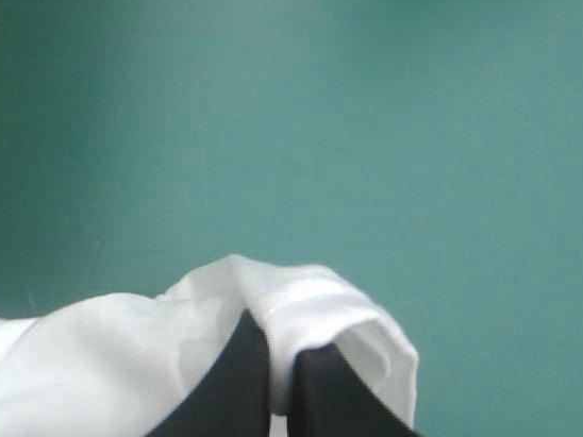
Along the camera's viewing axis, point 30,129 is 252 millimeters out.
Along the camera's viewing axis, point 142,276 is 242 millimeters out.
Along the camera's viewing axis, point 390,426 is 75 millimeters out.
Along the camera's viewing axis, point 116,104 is 260 millimeters out.
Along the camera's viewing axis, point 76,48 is 265 millimeters out.
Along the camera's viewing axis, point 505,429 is 244 millimeters out.
